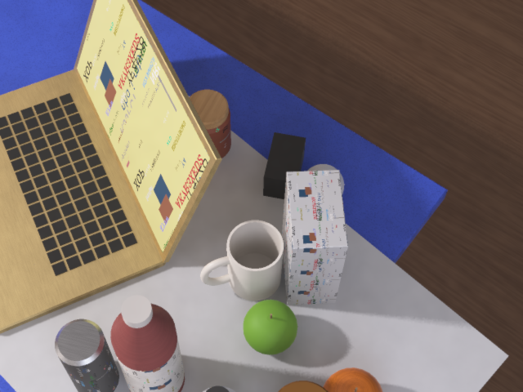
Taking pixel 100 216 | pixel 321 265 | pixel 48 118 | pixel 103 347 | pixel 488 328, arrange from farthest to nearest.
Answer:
pixel 488 328 → pixel 48 118 → pixel 100 216 → pixel 321 265 → pixel 103 347

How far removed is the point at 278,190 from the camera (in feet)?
3.791

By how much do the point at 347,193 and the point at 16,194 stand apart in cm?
44.4

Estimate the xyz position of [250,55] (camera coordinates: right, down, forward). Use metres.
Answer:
(-0.030, -0.377, 2.337)

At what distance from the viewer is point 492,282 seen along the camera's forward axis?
6.621 ft

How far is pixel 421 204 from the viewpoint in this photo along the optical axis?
1175 mm

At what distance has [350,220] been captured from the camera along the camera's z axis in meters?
1.161

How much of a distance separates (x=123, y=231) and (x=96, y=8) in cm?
30.1

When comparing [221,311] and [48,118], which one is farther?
[48,118]

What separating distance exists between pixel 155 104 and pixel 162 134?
3.8 centimetres

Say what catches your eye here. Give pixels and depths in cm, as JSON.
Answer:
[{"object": "laptop", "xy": [97, 169], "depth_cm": 117.7}, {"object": "bottle", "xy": [147, 347], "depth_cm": 88.5}]

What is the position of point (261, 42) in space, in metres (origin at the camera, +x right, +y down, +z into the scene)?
(-0.001, -0.419, 2.361)

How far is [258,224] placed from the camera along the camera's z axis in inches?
41.61

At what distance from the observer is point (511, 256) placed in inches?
80.80

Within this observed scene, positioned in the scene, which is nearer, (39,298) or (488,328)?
(39,298)

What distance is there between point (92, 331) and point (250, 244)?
253 millimetres

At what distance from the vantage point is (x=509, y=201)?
6.977 ft

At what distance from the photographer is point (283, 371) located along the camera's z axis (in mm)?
1054
